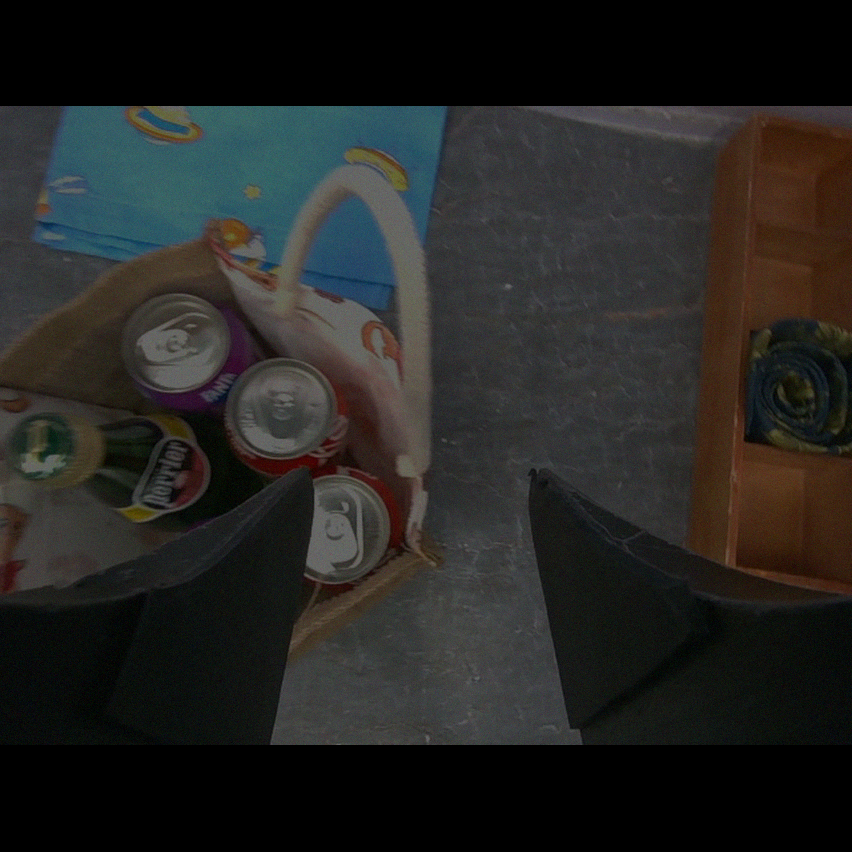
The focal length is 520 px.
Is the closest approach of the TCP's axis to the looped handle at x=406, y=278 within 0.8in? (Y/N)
N
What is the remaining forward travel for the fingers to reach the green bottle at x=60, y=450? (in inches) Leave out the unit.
1.2
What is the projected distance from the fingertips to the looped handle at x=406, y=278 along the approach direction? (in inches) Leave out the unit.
2.0
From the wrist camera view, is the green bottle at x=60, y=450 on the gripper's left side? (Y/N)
Y
